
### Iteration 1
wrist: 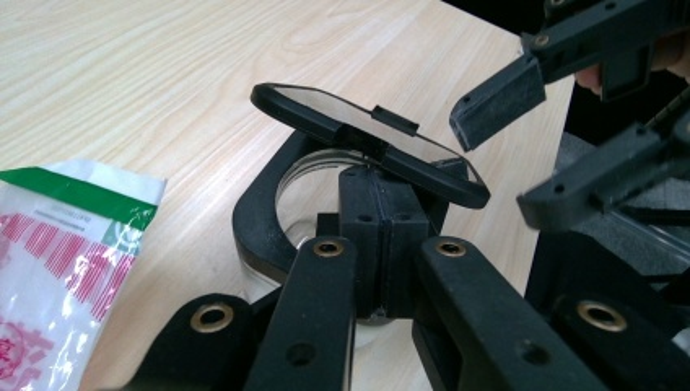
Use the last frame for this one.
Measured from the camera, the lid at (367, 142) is 0.116 metres away.
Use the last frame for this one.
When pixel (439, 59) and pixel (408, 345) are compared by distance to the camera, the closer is pixel (408, 345).

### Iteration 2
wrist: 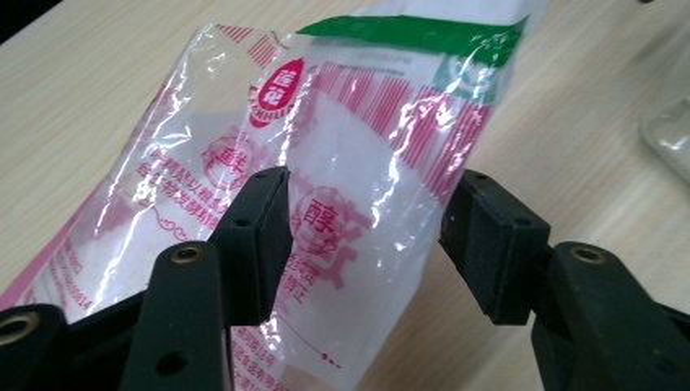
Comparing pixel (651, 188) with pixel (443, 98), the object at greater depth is pixel (651, 188).

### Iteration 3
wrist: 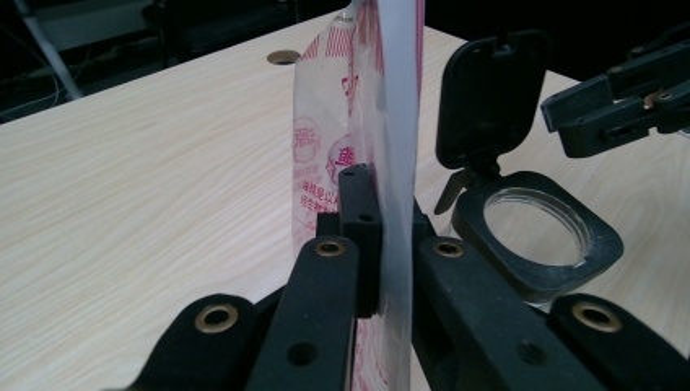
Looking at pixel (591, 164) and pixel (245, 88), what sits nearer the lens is pixel (591, 164).
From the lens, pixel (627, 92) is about 0.202 metres away.

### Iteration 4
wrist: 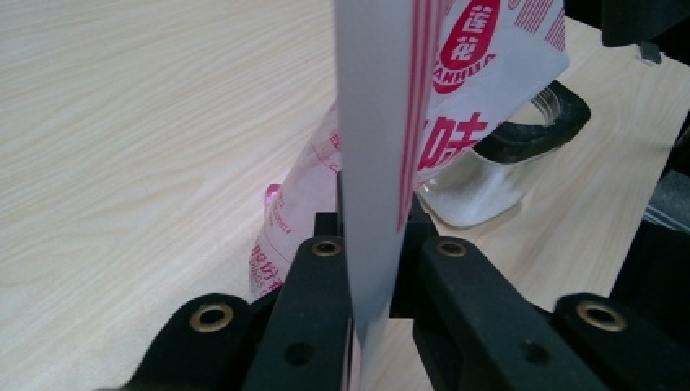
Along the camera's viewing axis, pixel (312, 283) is 0.066 metres out.
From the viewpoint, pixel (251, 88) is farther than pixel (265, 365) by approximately 0.257 metres.
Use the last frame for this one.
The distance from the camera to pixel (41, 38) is 0.320 metres.
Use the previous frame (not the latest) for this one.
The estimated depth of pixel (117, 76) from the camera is 1.597 metres.
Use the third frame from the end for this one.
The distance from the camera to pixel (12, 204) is 0.212 metres.
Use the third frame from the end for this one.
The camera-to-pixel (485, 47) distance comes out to 0.091 metres.
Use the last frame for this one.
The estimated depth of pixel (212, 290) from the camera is 0.193 metres.
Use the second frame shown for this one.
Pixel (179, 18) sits 0.261 metres from the camera.
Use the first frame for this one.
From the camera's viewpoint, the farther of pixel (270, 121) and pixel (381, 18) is pixel (381, 18).
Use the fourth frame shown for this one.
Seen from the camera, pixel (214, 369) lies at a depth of 0.050 metres.
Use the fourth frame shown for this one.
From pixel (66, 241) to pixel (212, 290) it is 0.092 metres.
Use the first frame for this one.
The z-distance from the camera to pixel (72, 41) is 0.280 metres.
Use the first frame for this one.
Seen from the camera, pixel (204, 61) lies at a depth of 0.297 metres.
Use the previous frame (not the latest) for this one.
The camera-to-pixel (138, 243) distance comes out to 0.285 metres.
